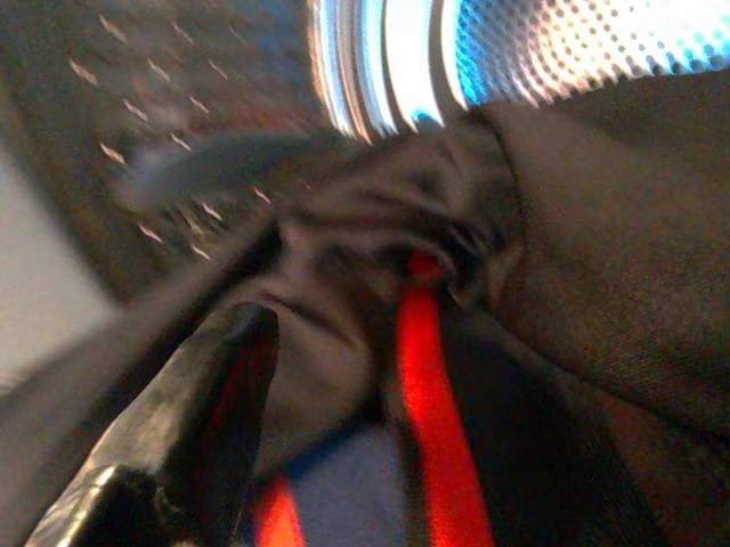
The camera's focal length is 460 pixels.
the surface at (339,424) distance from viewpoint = 0.107 meters
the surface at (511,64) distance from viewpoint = 0.501 meters
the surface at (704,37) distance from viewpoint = 0.406 meters
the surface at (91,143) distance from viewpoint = 0.312 meters
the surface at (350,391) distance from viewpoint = 0.108 meters
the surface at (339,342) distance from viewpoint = 0.112 meters
